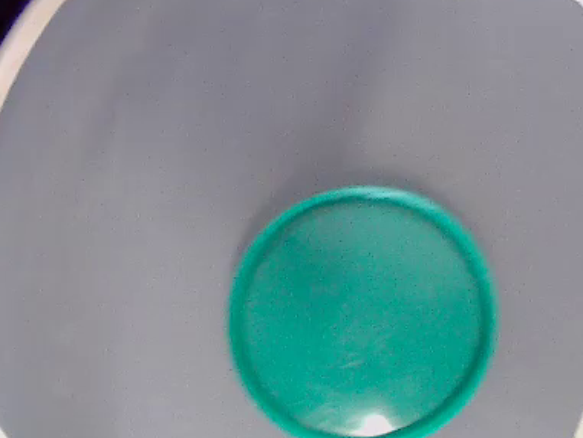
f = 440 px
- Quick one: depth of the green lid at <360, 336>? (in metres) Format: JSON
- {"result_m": 0.133}
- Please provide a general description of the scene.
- A round green object with a raised rim, resembling a plastic lid, rests on a plain grey surface. A bright reflection is visible near its lower edge. A pale curved border and a dark area beyond it appear in the upper left corner.
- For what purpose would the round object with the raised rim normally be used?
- It appears to be a lid, which would normally be used to cover and close a container.
